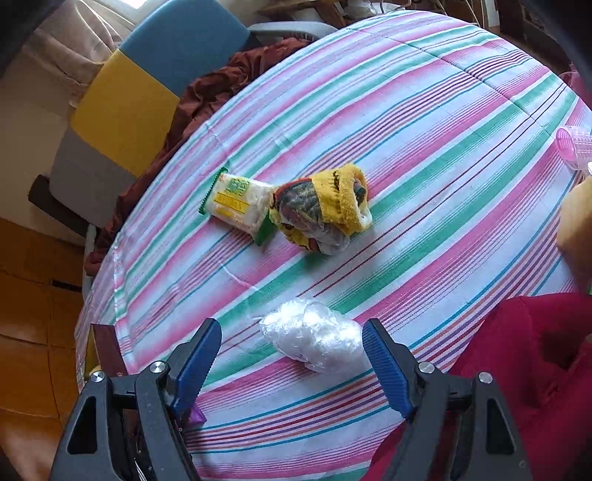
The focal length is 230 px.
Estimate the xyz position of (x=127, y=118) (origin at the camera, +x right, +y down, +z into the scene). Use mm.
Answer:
(-628, -538, 579)

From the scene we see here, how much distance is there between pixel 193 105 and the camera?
1.372ft

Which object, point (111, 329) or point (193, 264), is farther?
point (111, 329)

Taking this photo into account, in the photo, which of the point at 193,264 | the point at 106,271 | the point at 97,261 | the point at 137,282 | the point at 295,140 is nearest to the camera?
the point at 295,140

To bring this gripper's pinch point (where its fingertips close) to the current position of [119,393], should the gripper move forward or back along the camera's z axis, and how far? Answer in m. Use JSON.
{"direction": "back", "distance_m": 0.079}

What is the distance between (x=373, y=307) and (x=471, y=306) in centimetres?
7.2

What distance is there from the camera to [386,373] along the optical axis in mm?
81

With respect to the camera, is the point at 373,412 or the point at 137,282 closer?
the point at 373,412

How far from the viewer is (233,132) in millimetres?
288

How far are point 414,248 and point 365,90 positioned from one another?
19.6cm

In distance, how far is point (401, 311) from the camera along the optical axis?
0.138 meters

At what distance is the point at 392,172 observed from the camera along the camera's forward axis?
0.543ft

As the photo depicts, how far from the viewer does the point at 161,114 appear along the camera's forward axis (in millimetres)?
639

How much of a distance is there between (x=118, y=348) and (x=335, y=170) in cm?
45.9

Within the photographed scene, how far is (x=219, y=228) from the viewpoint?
24.6 cm

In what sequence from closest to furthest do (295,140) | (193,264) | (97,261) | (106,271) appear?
(295,140)
(193,264)
(106,271)
(97,261)

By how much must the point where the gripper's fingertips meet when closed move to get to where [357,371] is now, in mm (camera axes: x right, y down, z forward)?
(46, 43, 12)

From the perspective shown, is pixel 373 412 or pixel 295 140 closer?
pixel 373 412

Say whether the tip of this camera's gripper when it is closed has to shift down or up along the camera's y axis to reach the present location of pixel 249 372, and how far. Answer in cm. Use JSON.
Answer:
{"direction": "down", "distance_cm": 6.5}

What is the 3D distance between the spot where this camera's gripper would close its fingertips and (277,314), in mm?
26

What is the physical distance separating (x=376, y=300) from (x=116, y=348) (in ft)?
1.459

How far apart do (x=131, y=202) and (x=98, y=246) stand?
0.322 m

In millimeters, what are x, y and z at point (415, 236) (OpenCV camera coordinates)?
(90, -16, 146)

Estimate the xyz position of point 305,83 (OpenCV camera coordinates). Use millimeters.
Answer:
(20, -247, 250)

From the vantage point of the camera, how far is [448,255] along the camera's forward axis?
0.130 m

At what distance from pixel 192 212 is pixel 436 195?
27.8 centimetres

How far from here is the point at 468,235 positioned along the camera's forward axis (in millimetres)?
125
